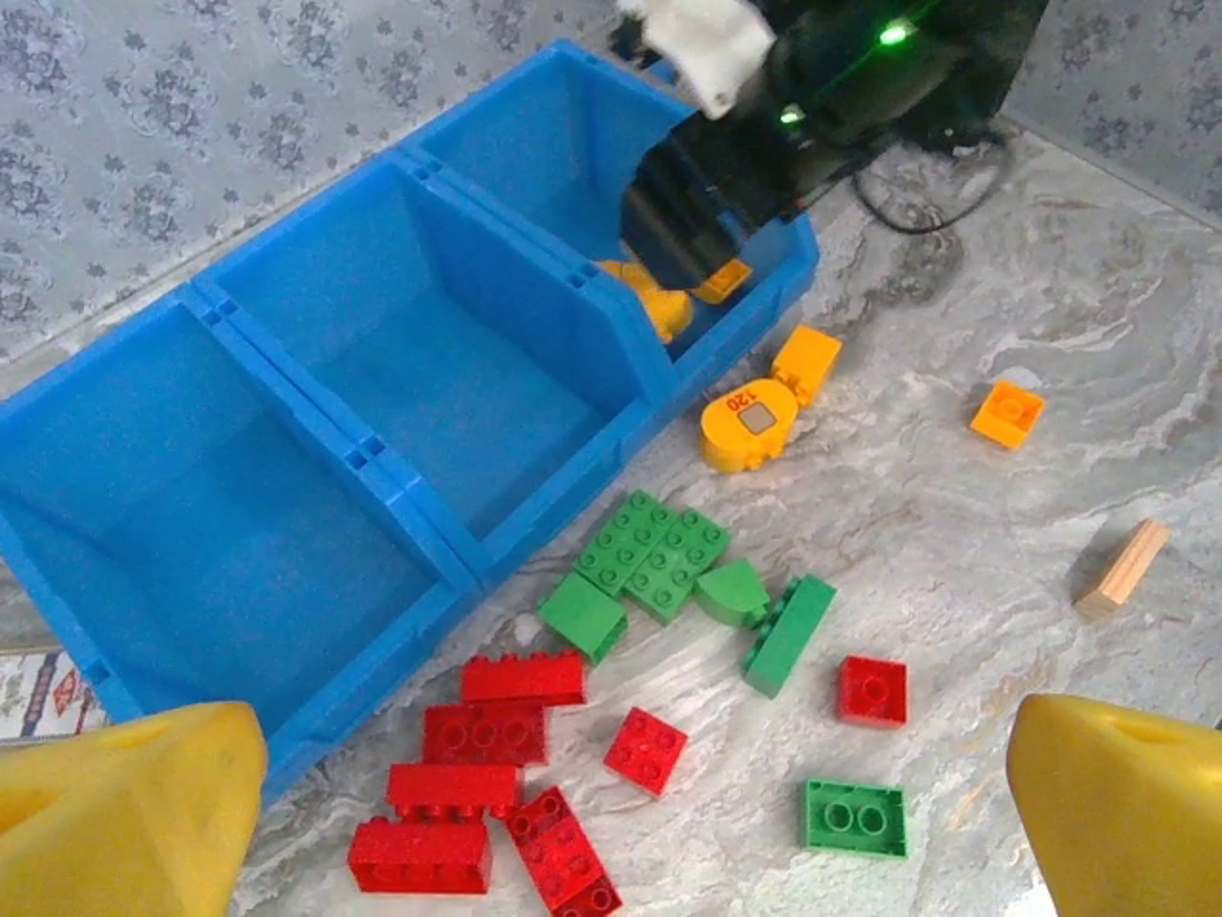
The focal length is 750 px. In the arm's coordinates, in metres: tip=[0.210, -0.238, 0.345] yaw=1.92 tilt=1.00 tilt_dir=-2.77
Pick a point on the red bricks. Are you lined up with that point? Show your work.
Red bricks: at (480, 774)
Going straight down, the gripper lands at: (649, 875)
Error right in the image: about -0.083 m
Error up in the image: about 0.042 m
Image right, in the arm's axes = (cos(yaw), sin(yaw)) = (cos(1.92), sin(1.92)) = (-0.342, 0.940)
Image up, in the arm's axes = (-sin(yaw), cos(yaw)) = (-0.940, -0.342)
Move = error right * image right + error up * image up = -0.083 * (-0.342, 0.940) + 0.042 * (-0.940, -0.342) = (-0.011, -0.092) m
New position = tip + move = (0.210, -0.238) + (-0.011, -0.092) = (0.199, -0.330) m
Length of the move = sqrt((-0.011)^2 + (-0.092)^2) = 0.093 m
Lined up (within 0.02 m)? 0.093 >= 0.02, so no
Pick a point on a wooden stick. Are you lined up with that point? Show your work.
Wooden stick: at (1121, 566)
Going straight down, the gripper lands at: (649, 875)
Error right in the image: about 0.263 m
Error up in the image: about 0.148 m
Image right, in the arm's axes = (cos(yaw), sin(yaw)) = (cos(1.92), sin(1.92)) = (-0.342, 0.940)
Image up, in the arm's axes = (-sin(yaw), cos(yaw)) = (-0.940, -0.342)
Move = error right * image right + error up * image up = 0.263 * (-0.342, 0.940) + 0.148 * (-0.940, -0.342) = (-0.229, 0.197) m
New position = tip + move = (0.210, -0.238) + (-0.229, 0.197) = (-0.019, -0.041) m
Length of the move = sqrt((-0.229)^2 + 0.197^2) = 0.302 m
Lined up (within 0.02 m)? 0.302 >= 0.02, so no
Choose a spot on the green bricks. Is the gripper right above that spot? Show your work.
Green bricks: at (659, 554)
Going straight down, the gripper lands at: (649, 875)
Error right in the image: about 0.008 m
Error up in the image: about 0.163 m
Image right, in the arm's axes = (cos(yaw), sin(yaw)) = (cos(1.92), sin(1.92)) = (-0.342, 0.940)
Image up, in the arm's axes = (-sin(yaw), cos(yaw)) = (-0.940, -0.342)
Move = error right * image right + error up * image up = 0.008 * (-0.342, 0.940) + 0.163 * (-0.940, -0.342) = (-0.156, -0.048) m
New position = tip + move = (0.210, -0.238) + (-0.156, -0.048) = (0.054, -0.286) m
Length of the move = sqrt((-0.156)^2 + (-0.048)^2) = 0.163 m
Lined up (within 0.02 m)? 0.163 >= 0.02, so no
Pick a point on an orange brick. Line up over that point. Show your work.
Orange brick: at (806, 362)
Going straight down, the gripper lands at: (649, 875)
Error right in the image: about 0.104 m
Error up in the image: about 0.290 m
Image right, in the arm's axes = (cos(yaw), sin(yaw)) = (cos(1.92), sin(1.92)) = (-0.342, 0.940)
Image up, in the arm's axes = (-sin(yaw), cos(yaw)) = (-0.940, -0.342)
Move = error right * image right + error up * image up = 0.104 * (-0.342, 0.940) + 0.290 * (-0.940, -0.342) = (-0.308, -0.001) m
New position = tip + move = (0.210, -0.238) + (-0.308, -0.001) = (-0.098, -0.239) m
Length of the move = sqrt((-0.308)^2 + (-0.001)^2) = 0.308 m
Already lined up (within 0.02 m)? 0.308 >= 0.02, so no
